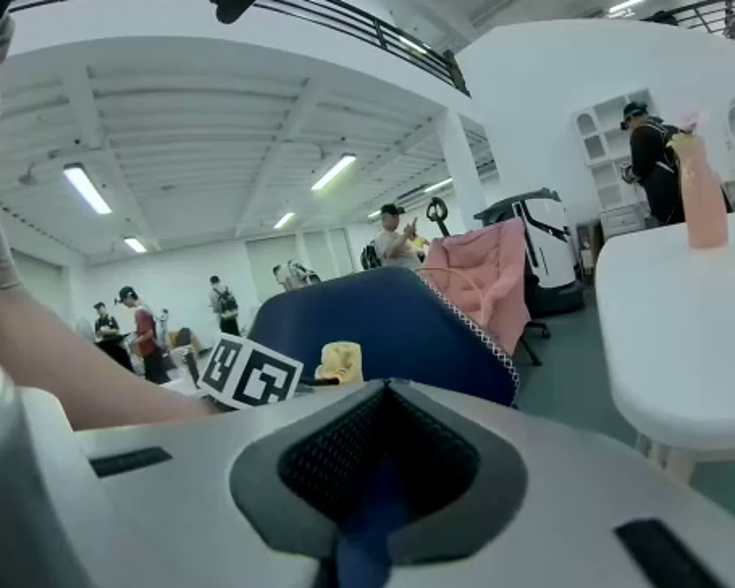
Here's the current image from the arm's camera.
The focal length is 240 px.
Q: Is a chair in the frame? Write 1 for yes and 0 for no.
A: 1
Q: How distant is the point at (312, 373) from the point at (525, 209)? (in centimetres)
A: I'd say 210.0 centimeters.
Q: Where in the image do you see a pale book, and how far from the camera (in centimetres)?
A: I don't see any pale book in this image.
